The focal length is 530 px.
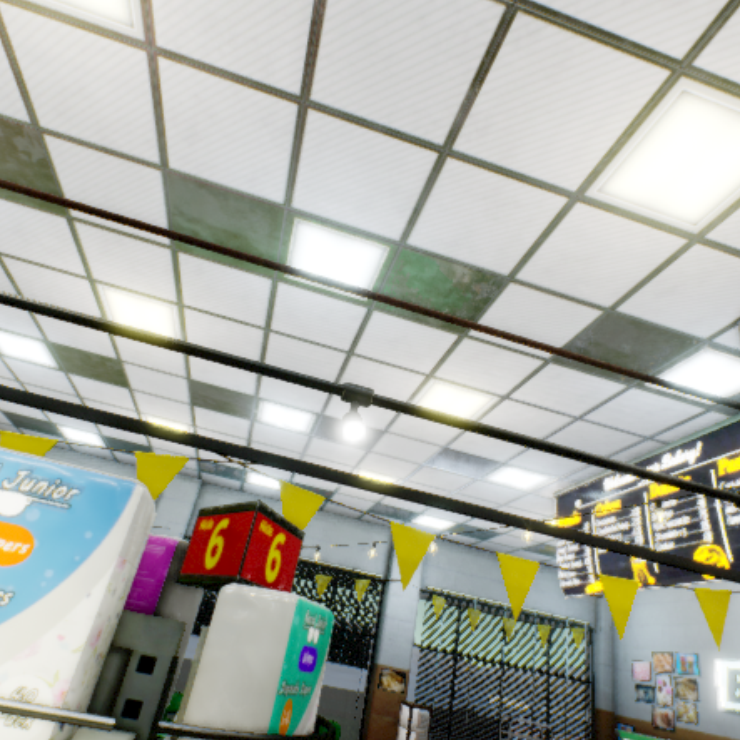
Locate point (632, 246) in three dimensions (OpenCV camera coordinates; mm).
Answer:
(1799, -843, 3721)

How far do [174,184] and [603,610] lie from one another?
12.8 meters

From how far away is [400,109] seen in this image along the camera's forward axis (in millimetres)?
3134

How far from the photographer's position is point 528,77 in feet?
9.37

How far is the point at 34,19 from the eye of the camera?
304 centimetres

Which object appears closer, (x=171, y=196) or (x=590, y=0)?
(x=590, y=0)

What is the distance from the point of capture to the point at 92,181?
4069mm

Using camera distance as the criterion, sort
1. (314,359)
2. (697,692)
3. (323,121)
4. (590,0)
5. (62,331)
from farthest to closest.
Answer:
(697,692) > (62,331) > (314,359) > (323,121) > (590,0)

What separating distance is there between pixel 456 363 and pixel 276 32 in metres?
3.38

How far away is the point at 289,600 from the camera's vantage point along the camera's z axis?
3.94ft

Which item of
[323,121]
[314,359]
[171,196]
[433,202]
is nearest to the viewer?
[323,121]

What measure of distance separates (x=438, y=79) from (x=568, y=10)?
69cm

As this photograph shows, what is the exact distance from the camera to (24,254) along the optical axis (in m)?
5.08

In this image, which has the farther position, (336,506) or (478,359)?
(336,506)

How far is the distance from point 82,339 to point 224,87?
172 inches

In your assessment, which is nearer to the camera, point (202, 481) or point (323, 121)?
point (323, 121)

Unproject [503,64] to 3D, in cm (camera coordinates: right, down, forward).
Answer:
(69, -157, 282)

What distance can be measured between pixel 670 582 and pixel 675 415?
185 centimetres

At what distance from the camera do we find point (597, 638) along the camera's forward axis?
39.8 feet

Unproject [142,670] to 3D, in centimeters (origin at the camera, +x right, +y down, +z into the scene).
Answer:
(-58, 77, 134)

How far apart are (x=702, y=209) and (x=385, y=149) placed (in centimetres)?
200

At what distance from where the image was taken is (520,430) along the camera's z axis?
6521 mm

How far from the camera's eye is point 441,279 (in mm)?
4364
